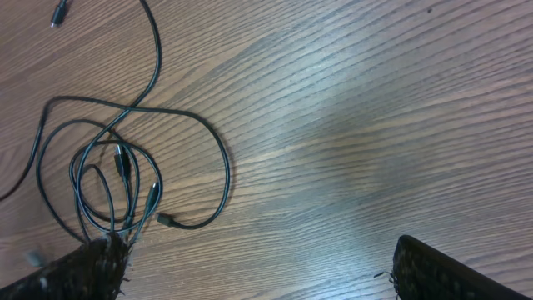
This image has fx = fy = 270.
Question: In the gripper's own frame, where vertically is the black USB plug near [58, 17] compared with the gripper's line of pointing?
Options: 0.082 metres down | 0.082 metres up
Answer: 0.082 metres up

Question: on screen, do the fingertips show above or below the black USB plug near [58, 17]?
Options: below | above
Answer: below

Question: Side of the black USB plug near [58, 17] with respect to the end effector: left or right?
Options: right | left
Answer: left

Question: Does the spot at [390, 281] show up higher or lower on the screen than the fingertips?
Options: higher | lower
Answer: lower

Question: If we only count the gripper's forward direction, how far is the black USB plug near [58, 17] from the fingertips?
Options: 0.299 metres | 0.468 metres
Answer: 0.299 metres

